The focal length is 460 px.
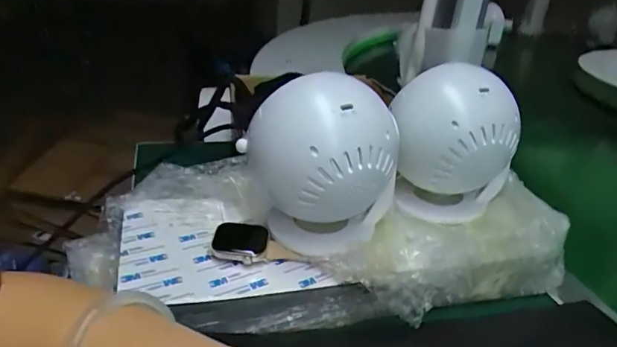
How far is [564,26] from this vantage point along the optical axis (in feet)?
5.23

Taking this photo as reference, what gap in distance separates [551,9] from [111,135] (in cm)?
152.9

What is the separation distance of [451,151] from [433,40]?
231 mm

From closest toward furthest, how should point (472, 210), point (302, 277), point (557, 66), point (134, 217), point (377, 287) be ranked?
point (377, 287) < point (302, 277) < point (134, 217) < point (472, 210) < point (557, 66)

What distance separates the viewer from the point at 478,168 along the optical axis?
1.185ft

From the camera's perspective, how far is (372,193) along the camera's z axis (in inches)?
12.61

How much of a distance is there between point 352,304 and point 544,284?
6.98 inches

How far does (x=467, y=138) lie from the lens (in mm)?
343

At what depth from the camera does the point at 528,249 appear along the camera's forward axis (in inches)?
14.17

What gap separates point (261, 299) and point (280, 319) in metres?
0.02

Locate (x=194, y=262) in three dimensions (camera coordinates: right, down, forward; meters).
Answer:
(-0.083, 0.065, 0.334)

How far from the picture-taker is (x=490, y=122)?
343 millimetres

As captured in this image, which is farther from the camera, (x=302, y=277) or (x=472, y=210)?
(x=472, y=210)

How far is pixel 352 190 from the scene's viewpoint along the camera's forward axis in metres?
0.31

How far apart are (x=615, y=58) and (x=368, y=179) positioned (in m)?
1.20

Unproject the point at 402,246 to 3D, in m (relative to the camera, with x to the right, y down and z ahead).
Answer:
(0.075, 0.058, 0.366)

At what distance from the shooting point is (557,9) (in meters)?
1.61

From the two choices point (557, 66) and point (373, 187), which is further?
point (557, 66)

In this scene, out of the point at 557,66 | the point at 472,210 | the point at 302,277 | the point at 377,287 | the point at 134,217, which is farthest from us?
the point at 557,66

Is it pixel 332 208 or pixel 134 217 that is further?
pixel 134 217

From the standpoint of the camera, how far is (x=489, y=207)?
1.349ft

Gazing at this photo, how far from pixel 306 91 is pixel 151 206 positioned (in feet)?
0.55

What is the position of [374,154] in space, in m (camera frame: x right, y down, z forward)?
(0.043, -0.012, 0.302)
